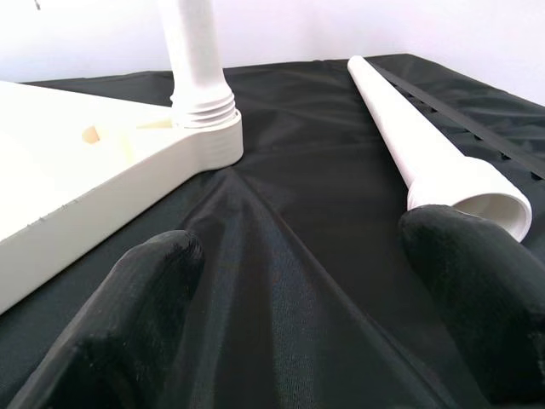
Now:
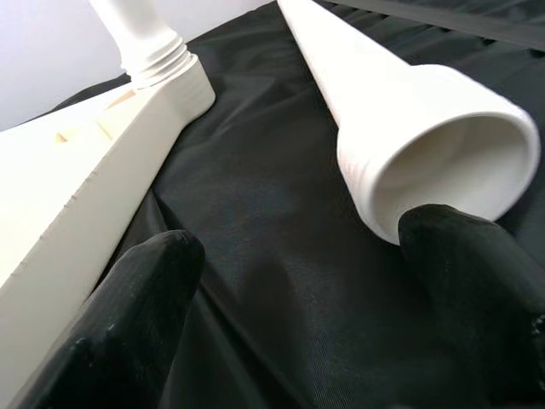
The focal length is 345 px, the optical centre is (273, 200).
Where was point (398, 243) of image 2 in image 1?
on the gripper
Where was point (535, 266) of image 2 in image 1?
on the gripper
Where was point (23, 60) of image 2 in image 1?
[127, 46]
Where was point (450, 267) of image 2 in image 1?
on the gripper
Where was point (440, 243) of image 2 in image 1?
on the gripper
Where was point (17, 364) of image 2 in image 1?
hidden
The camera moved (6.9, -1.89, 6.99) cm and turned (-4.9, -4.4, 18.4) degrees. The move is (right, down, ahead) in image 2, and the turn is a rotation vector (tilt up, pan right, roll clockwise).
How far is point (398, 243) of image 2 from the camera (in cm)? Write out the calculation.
In image 1: it moves with the camera, so can't triangulate
Estimated depth: about 9.9 cm
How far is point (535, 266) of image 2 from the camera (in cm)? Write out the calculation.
In image 1: it moves with the camera, so can't triangulate
Estimated depth: about 6.4 cm
